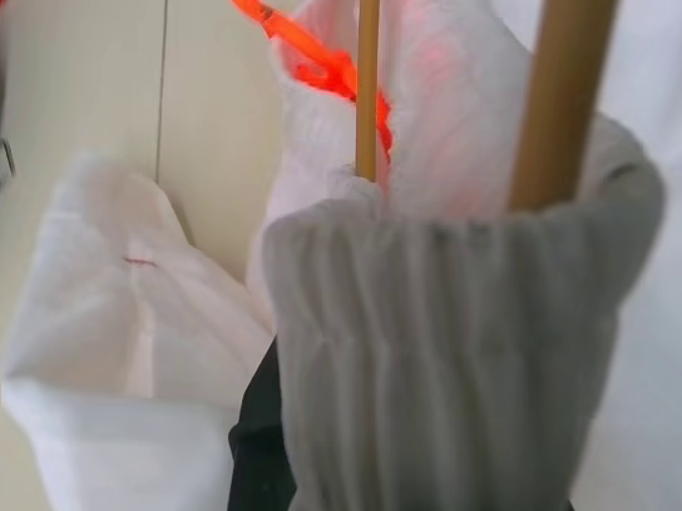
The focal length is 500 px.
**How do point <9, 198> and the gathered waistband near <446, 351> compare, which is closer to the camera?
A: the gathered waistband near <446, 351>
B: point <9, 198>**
A: the gathered waistband near <446, 351>

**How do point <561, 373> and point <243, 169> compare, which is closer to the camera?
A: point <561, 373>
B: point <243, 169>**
A: point <561, 373>

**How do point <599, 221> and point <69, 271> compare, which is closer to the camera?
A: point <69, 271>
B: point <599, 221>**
B: point <599, 221>

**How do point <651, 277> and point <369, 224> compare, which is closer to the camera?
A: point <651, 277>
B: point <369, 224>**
B: point <369, 224>

